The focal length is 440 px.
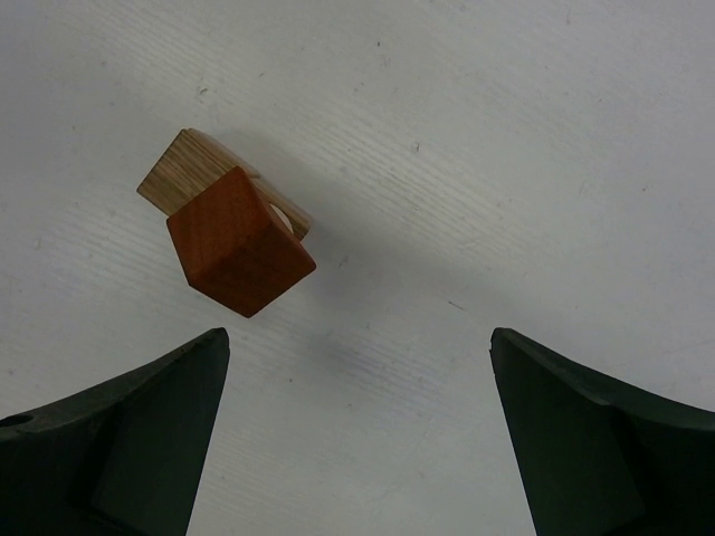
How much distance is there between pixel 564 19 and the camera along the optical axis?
0.662 feet

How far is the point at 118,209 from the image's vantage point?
0.661 ft

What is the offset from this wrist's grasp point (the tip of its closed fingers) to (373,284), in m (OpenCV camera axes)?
(0.005, -0.013, 0.069)

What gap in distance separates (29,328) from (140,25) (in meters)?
0.150

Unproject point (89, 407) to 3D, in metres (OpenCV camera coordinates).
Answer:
(-0.052, 0.025, 0.081)

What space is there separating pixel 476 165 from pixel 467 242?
0.038 metres

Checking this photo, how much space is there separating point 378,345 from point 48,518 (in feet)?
0.552

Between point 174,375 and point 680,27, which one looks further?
point 680,27

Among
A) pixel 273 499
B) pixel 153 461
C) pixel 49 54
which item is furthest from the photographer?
pixel 273 499

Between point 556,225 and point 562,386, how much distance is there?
0.144 m

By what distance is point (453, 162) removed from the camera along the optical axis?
0.211 meters

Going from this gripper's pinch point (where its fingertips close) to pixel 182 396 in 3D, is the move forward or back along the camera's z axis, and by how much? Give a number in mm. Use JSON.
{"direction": "back", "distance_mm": 40}

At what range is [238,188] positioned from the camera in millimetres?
126

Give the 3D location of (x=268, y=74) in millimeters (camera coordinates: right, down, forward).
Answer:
(-44, -90, 196)

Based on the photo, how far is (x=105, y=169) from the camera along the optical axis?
198mm

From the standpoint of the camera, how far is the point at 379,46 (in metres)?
0.198

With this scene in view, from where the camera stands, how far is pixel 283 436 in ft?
0.752

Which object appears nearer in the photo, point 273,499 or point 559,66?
point 559,66

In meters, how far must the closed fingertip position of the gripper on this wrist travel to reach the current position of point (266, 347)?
0.087

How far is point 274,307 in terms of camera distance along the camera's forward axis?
21.6cm

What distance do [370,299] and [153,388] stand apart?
0.443 ft

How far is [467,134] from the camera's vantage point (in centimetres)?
20.9

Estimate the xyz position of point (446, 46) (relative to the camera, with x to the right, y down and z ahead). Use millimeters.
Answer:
(37, -105, 200)

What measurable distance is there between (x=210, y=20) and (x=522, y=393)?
19.4 centimetres

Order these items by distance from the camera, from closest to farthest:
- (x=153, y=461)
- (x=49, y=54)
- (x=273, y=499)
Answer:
(x=153, y=461), (x=49, y=54), (x=273, y=499)

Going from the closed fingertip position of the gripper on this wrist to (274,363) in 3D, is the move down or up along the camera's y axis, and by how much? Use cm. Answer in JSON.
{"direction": "down", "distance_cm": 2.7}

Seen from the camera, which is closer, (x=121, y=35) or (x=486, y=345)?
(x=121, y=35)
